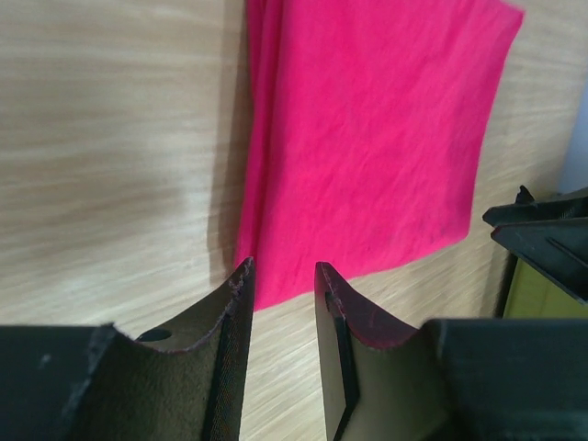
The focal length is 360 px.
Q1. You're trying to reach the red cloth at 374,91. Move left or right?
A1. Right

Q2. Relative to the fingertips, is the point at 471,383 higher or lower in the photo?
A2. Lower

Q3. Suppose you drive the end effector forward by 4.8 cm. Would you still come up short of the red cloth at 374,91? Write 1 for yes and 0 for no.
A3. 1

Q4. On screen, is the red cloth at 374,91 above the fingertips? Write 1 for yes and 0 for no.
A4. 1

